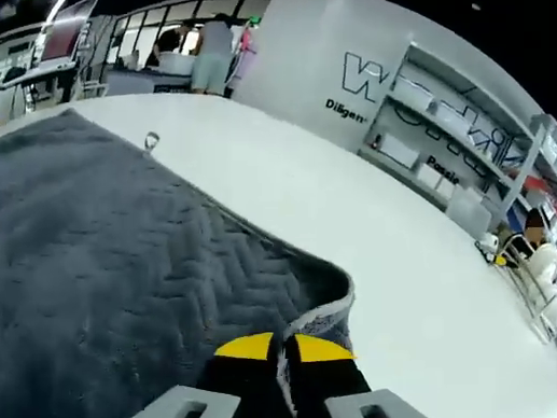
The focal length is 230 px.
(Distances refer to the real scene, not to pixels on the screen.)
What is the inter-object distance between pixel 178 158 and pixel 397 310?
13.30 inches

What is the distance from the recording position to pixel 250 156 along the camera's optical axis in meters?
0.401

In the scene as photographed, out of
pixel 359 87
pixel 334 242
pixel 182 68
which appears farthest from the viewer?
pixel 359 87

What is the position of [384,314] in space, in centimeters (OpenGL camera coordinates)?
(10.4, -10.0, -18.8)

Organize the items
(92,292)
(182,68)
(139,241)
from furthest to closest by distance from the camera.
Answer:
(182,68) > (139,241) > (92,292)

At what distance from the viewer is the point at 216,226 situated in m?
0.199

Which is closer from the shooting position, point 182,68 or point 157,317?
point 157,317

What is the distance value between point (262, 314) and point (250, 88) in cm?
284.0

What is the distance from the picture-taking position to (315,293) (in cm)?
17.0

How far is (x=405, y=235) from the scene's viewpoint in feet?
1.240

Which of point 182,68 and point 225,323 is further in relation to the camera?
point 182,68

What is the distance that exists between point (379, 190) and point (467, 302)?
0.362 m

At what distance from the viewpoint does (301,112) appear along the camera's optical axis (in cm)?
250.2

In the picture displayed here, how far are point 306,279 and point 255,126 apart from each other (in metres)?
0.556

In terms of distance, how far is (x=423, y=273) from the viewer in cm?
28.7

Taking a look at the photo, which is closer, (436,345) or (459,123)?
(436,345)

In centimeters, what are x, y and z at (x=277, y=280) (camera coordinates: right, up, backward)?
(-0.1, -5.6, -17.4)

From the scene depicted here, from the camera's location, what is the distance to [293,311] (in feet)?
0.508

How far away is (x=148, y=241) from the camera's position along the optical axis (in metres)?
0.155

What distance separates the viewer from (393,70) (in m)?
1.927

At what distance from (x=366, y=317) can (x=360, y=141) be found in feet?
8.149

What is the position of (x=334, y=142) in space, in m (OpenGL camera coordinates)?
(0.637, 0.767, -2.488)

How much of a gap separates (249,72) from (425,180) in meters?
2.290
